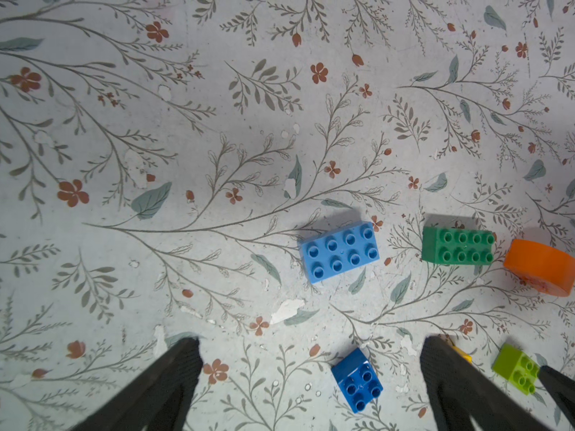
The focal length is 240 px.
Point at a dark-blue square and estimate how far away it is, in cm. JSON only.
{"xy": [357, 381], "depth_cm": 20.6}
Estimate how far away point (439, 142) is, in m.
0.239
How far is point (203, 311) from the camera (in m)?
0.193
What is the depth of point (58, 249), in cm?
17.2
